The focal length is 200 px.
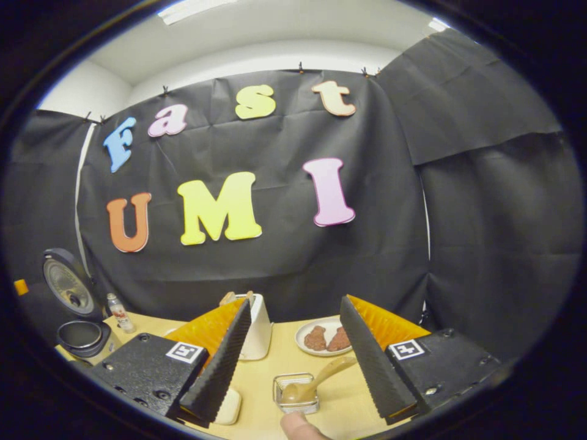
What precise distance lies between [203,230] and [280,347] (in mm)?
592

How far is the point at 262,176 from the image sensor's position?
0.786 meters

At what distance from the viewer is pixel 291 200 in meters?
0.782

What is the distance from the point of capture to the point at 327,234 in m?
0.774

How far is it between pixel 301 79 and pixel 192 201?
932mm

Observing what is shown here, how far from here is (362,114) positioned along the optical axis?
78.9 cm

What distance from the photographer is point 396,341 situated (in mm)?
73

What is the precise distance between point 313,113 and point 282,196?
0.479 meters

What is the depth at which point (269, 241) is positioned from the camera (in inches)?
30.22

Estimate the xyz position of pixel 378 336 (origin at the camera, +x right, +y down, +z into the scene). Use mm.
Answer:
(47, 72, 82)

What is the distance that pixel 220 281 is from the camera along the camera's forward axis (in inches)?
29.11

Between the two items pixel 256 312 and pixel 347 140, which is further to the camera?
pixel 347 140

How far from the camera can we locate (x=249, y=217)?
2.537 feet

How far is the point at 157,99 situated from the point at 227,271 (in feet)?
3.764

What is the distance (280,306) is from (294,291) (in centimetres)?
9.6

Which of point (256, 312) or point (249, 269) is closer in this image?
point (256, 312)

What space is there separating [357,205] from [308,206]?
20.9 cm

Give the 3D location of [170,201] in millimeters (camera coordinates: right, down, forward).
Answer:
(-540, -93, 735)

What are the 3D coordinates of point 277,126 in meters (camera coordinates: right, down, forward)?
(-0.072, -0.485, 0.803)

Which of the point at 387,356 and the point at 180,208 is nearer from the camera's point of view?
the point at 387,356

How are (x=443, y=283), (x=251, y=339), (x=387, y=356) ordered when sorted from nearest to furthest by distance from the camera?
(x=387, y=356) < (x=251, y=339) < (x=443, y=283)

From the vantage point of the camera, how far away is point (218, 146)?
77.5 cm

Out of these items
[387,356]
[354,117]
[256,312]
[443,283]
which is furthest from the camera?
[354,117]
